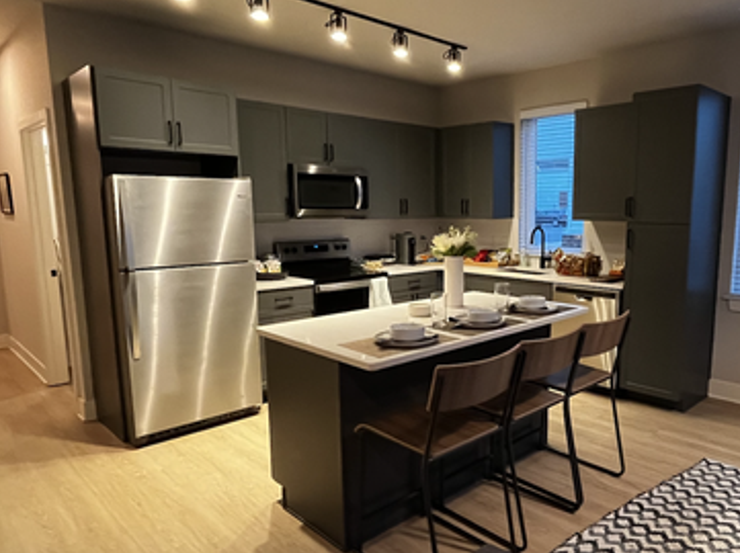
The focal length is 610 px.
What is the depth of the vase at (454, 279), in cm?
302.5
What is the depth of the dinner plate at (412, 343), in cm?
251.6
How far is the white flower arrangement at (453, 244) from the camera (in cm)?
294.9
